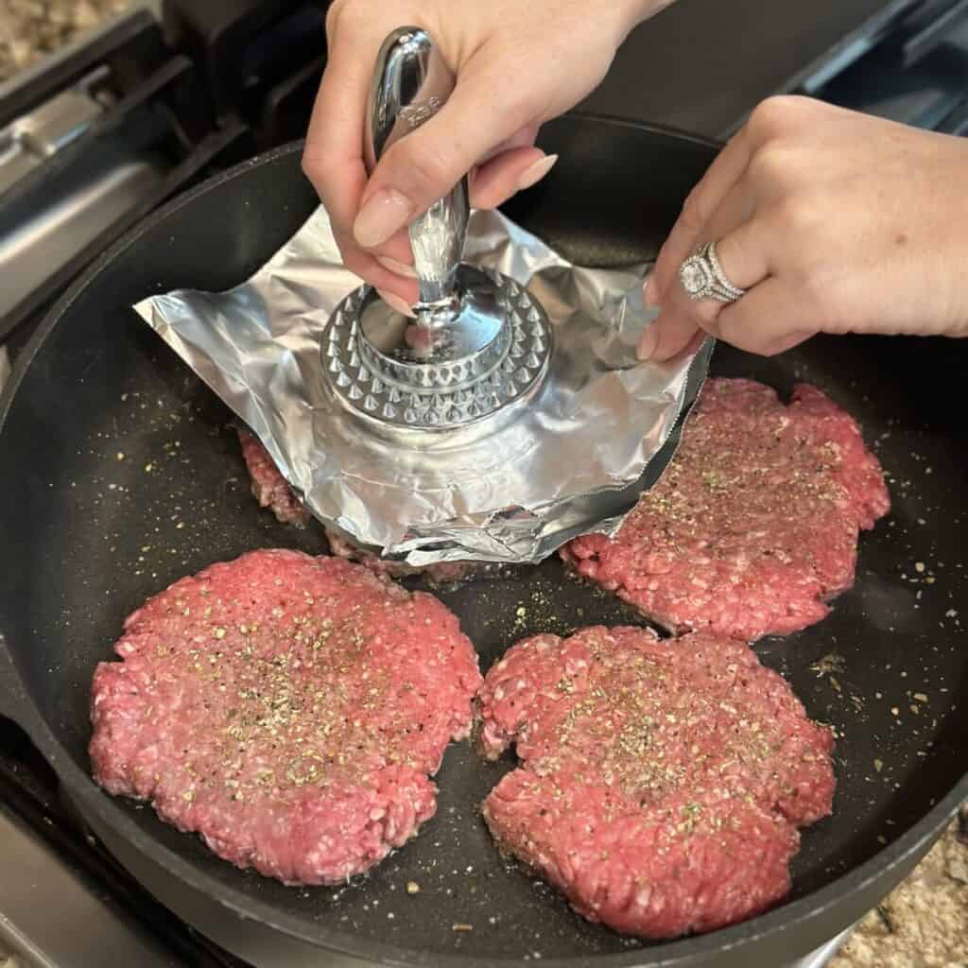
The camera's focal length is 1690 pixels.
1. Looking at this photo, what's the depth of the crumpled foil?
Approx. 58.3 cm.
2. Please compute the straight-line distance between the raw ground beef patty seen at [285, 711] and the metal handle of press seen at [390, 123].
Approx. 18.4 cm.
3. Measure the width of the diamond ring from the image.
Approx. 1.9 cm.
4. To pick up the raw ground beef patty seen at [285, 711], how wide is it across?
Approx. 11.8 cm.
5. Depth of the diamond ring from the viewer?
Approx. 51.2 cm.
